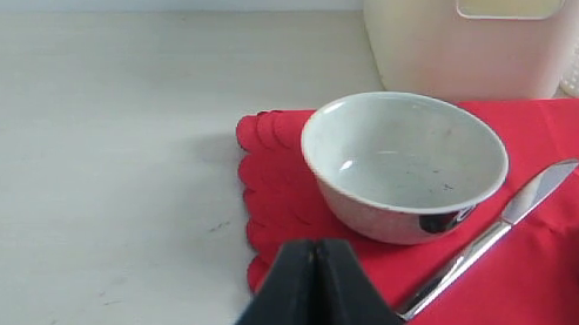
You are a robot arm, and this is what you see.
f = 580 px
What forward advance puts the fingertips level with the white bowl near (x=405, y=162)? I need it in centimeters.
27.0cm
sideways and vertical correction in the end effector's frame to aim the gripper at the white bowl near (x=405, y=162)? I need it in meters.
right by 0.066m; down by 0.092m
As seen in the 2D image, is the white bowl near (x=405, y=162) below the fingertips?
no
